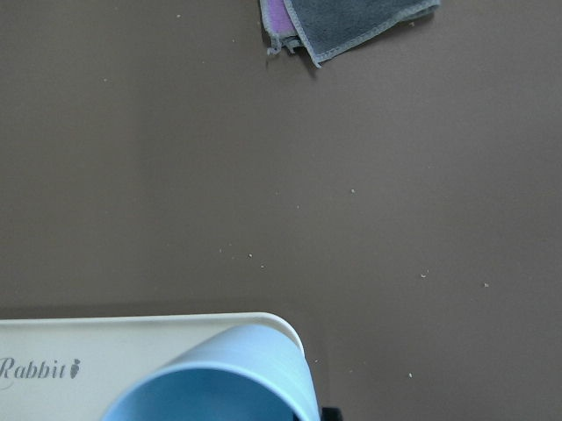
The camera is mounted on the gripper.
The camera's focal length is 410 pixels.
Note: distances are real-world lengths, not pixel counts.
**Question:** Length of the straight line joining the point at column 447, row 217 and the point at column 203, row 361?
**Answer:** 215 mm

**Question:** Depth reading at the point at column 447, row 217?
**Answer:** 309 mm

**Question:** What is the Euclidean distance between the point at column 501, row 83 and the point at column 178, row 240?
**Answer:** 279 mm

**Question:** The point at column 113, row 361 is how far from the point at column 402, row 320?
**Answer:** 237 mm

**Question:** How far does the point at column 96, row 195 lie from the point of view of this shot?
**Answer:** 341 mm

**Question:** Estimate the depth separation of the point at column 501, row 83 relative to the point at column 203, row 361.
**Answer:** 124 mm

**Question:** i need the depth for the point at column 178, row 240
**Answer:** 333 mm

